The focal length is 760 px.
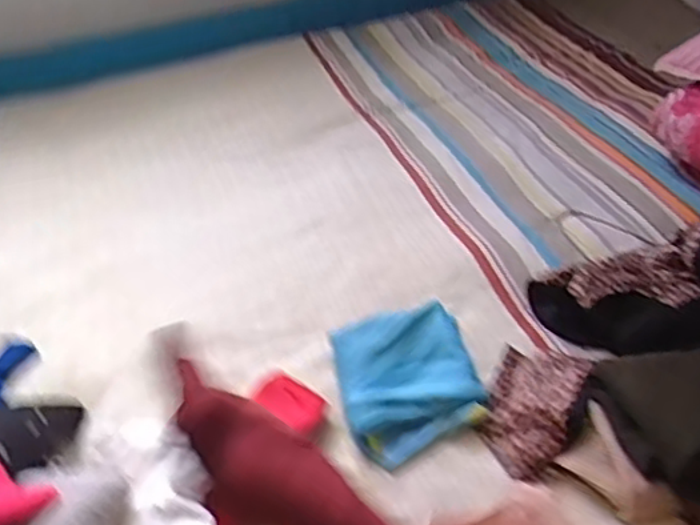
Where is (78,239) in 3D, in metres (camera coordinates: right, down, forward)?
(-0.405, -0.032, 1.191)

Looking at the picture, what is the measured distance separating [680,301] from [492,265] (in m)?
0.243

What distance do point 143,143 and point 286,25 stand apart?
0.450m

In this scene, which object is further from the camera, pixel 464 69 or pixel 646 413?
pixel 464 69

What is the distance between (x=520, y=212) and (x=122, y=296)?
576 mm

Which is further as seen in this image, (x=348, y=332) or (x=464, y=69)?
(x=464, y=69)

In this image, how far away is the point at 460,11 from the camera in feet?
5.455

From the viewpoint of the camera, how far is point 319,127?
1.391 m

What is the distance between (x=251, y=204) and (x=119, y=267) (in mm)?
218

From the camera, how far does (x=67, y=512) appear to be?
0.638 metres

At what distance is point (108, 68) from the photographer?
166.0cm

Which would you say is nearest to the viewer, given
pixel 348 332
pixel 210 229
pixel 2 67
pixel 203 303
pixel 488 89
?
pixel 348 332

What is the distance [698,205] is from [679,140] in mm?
98

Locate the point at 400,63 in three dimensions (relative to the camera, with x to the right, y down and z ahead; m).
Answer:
(0.106, -0.396, 1.538)

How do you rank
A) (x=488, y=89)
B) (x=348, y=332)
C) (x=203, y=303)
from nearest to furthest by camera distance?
(x=348, y=332)
(x=203, y=303)
(x=488, y=89)

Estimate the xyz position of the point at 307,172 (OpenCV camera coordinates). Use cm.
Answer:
(-6.6, -14.5, 125.8)

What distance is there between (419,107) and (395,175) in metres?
0.255

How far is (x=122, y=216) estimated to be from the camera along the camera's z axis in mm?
1225

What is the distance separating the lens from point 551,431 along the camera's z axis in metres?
0.745

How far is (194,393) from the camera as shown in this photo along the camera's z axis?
0.410 meters

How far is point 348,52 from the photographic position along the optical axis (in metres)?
1.604

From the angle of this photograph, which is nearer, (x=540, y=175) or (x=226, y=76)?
(x=540, y=175)

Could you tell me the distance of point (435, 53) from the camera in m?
1.542
